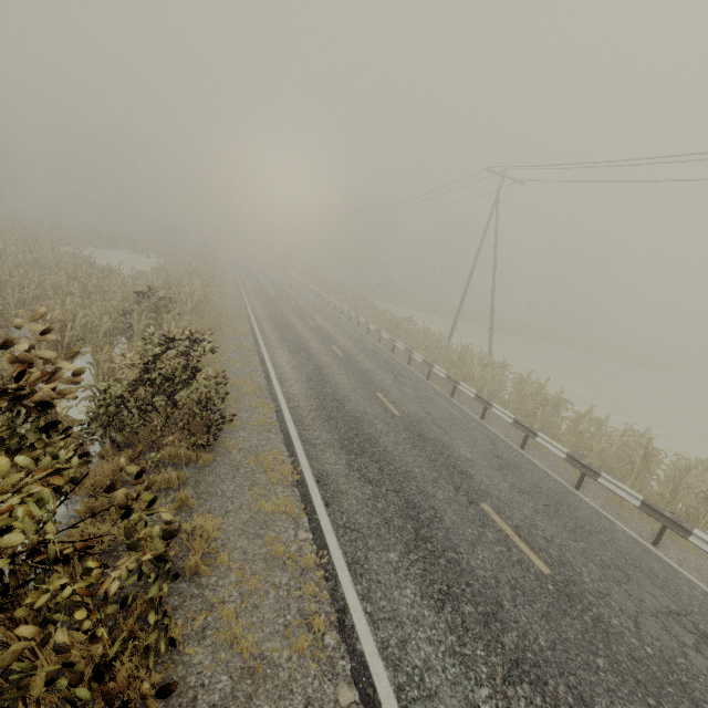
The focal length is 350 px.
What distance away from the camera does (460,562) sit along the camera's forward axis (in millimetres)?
5988

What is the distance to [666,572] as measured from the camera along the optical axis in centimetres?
711

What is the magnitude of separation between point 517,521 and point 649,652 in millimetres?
2574

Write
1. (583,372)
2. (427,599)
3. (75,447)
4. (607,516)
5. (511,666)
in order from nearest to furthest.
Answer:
(75,447), (511,666), (427,599), (607,516), (583,372)

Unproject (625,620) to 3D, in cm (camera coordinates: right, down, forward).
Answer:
(430, 422, 561)

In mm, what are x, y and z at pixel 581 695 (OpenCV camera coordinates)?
(2795, 4195, 4352)

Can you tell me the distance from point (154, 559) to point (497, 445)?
33.7 feet

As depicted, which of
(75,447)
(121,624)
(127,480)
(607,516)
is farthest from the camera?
(607,516)

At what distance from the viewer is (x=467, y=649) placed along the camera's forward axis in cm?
461

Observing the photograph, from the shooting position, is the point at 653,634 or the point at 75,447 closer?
the point at 75,447

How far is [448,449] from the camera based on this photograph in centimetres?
987

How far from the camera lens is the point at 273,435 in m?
8.97

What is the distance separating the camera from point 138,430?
7160mm

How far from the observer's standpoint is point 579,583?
6129 mm

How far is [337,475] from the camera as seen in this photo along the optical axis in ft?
25.2

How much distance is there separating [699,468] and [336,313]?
22.7 meters

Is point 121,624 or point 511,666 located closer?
point 121,624

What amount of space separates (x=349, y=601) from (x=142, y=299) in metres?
12.7

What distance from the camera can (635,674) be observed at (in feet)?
15.6

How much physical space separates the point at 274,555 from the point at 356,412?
5.66 meters

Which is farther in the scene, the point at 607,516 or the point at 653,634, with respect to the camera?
the point at 607,516
